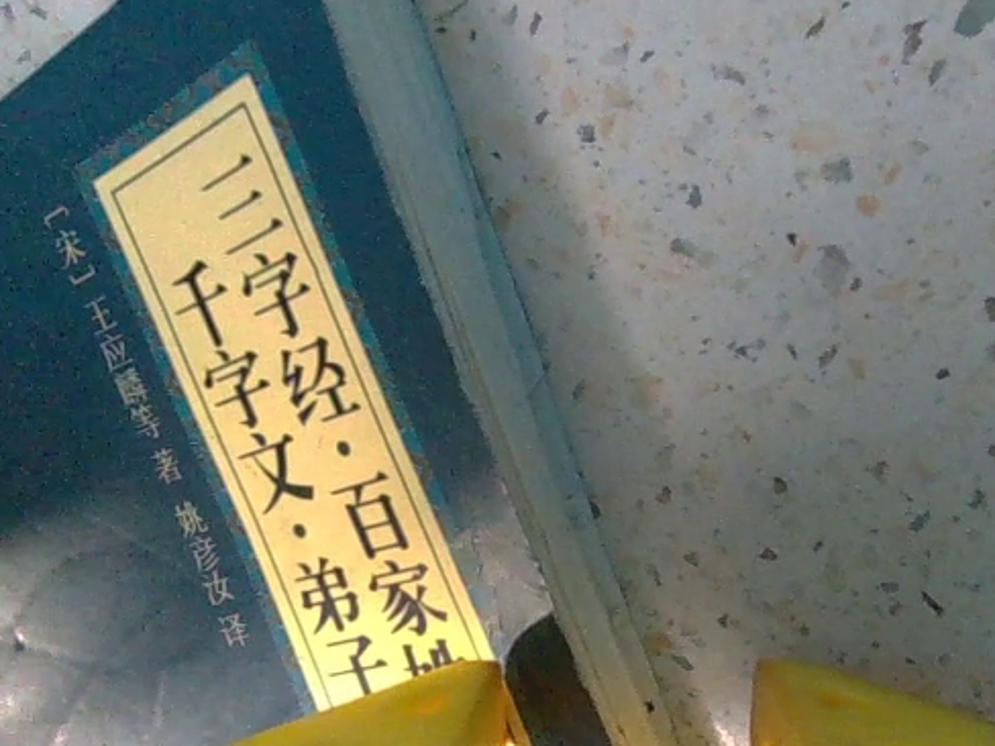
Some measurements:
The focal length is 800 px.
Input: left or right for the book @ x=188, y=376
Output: Left for the book @ x=188, y=376.
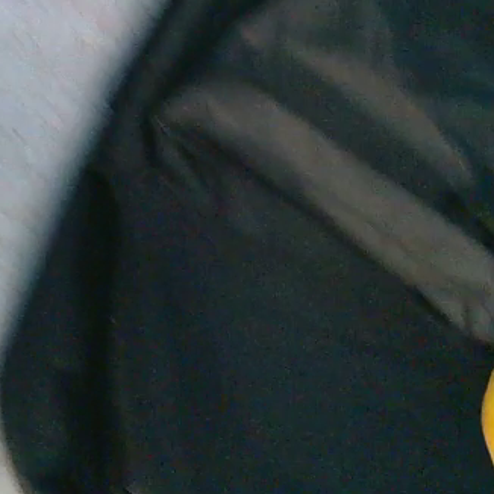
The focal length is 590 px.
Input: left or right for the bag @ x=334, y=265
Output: Right for the bag @ x=334, y=265.
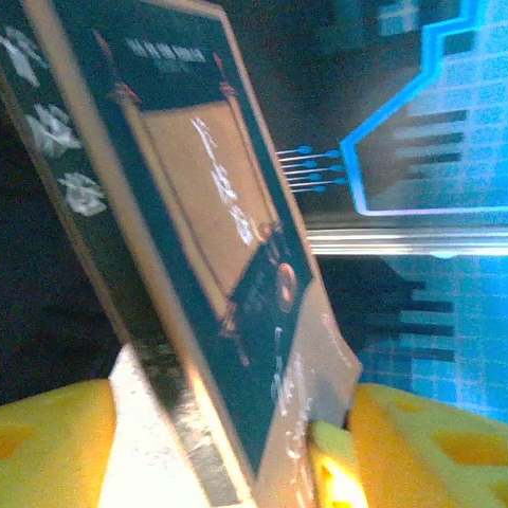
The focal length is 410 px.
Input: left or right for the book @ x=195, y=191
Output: Left for the book @ x=195, y=191.
